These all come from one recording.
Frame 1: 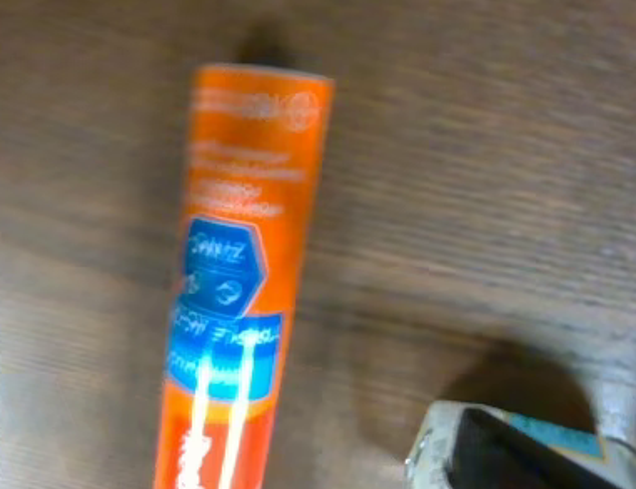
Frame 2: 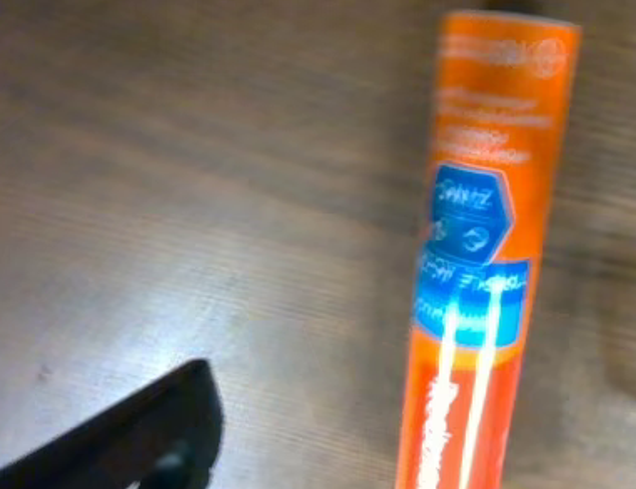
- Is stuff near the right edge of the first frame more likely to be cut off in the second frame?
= yes
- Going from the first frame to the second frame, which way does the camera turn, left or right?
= left
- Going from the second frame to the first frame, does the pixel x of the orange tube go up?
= no
